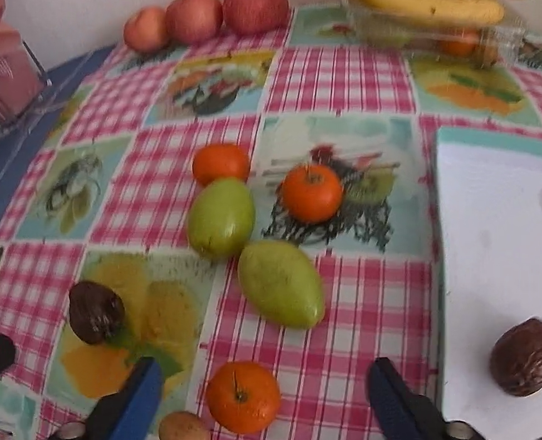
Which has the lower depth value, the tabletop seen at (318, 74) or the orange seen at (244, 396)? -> the orange
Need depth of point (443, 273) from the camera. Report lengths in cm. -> 14.9 centimetres
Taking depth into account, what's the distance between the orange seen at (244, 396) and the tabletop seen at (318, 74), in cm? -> 26.8 centimetres
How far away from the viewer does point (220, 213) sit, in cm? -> 18.8 centimetres
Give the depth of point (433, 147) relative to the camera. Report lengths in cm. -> 19.0 centimetres
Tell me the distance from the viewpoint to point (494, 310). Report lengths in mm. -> 155 millimetres
